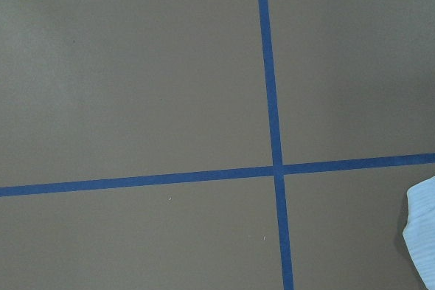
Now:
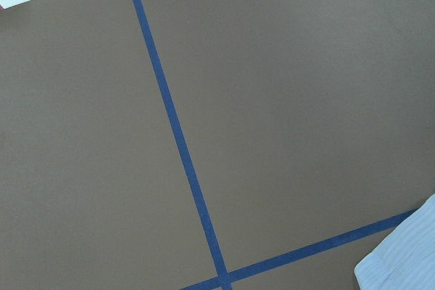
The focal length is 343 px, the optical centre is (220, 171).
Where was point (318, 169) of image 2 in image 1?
[400, 86]
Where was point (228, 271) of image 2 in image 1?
[283, 163]
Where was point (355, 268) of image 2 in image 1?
[409, 189]
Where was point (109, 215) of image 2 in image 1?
[180, 84]
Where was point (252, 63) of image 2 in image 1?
out of view
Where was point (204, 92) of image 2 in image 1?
out of view
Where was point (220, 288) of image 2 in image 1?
[272, 176]
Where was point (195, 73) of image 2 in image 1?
out of view
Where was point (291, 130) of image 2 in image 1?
[383, 40]
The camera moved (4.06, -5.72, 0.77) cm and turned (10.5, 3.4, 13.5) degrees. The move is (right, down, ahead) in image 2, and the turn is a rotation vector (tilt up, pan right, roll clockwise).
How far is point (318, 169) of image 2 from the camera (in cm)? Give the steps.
Same point in image 1: (400, 86)
Lens distortion: small
Corrected for the turn = (400, 86) rotated by (-10.5, -3.4, -13.5) degrees = (353, 117)
Shift in y = 117 - 169 = -52 px
Pixels from centre = 117 - 171 = -54 px
Depth = (focal length * move down - pixels from centre * move ahead) / shift = (343 * (-5.72) - (-54) * 0.77) / (-52) = (-1961.96 - (-41.58)) / (-52) = -1920.38 / (-52) = 36.9 cm
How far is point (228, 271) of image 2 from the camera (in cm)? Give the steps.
Same point in image 1: (283, 163)
Lens distortion: small
Corrected for the turn = (283, 163) rotated by (-10.5, -3.4, -13.5) degrees = (267, 213)
Shift in y = 213 - 271 = -58 px
Pixels from centre = 213 - 171 = 42 px
Depth = (focal length * move down - pixels from centre * move ahead) / shift = (343 * (-5.72) - 42 * 0.77) / (-58) = (-1961.96 - 32.34) / (-58) = -1994.3 / (-58) = 34.4 cm
